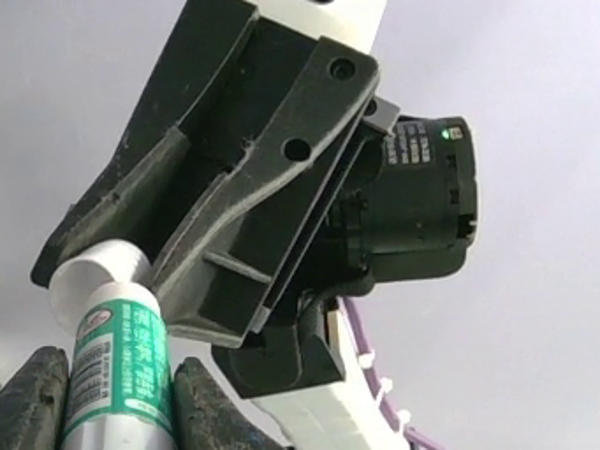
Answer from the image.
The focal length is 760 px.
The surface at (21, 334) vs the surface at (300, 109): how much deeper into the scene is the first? 62cm
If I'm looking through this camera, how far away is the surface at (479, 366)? 87cm
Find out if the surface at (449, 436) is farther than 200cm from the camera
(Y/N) N
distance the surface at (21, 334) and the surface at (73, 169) 22cm
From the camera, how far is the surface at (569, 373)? 87cm
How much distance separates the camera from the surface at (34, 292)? 84cm
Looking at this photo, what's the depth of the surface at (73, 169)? 80cm
